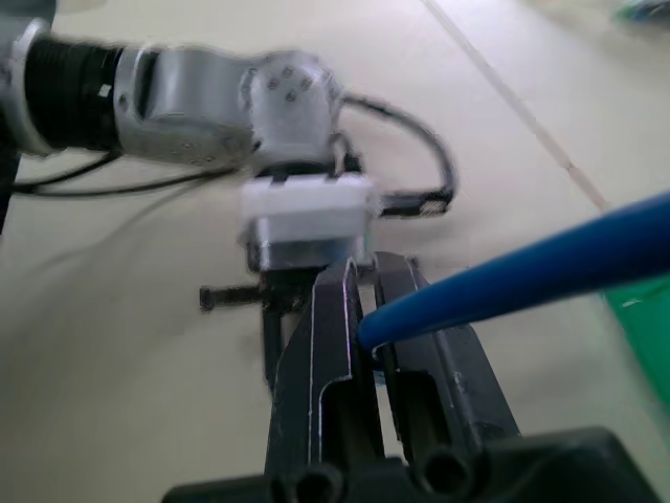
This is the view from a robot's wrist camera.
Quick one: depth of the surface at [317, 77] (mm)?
Its depth is about 207 mm.
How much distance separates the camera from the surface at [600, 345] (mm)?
The camera is 222 mm from the surface at [600, 345].
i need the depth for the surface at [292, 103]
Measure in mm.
201 mm or so.
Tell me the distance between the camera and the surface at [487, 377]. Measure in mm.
The camera is 62 mm from the surface at [487, 377].
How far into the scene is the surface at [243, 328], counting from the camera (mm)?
Depth: 230 mm.
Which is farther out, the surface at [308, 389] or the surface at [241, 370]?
My answer is the surface at [241, 370].
